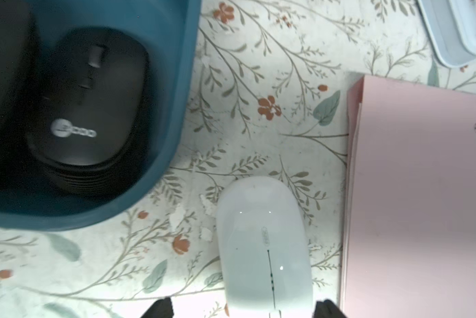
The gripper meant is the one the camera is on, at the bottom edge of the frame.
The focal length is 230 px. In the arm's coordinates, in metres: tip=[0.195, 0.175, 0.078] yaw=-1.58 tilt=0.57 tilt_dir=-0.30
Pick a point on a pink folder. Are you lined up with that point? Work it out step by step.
Pink folder: pixel (459, 228)
Going straight down, the gripper lands at: (234, 275)
Error right in the picture ≈ 0.192 m
Error up in the picture ≈ 0.023 m
Picture right, in the arm's axes = (cos(yaw), sin(yaw)) = (cos(-1.58), sin(-1.58)) = (-0.009, -1.000)
Picture up, in the arm's axes = (-sin(yaw), cos(yaw)) = (1.000, -0.009)
Move = error right × picture right + error up × picture up = 0.192 × (-0.009, -1.000) + 0.023 × (1.000, -0.009) = (0.021, -0.192) m
Goal = tip + move = (0.195, 0.175) + (0.021, -0.192) = (0.216, -0.017) m
Distance to move = √(0.021² + (-0.192)²) = 0.193 m
Lined up (within 0.02 m)? 0.193 ≥ 0.02, so no
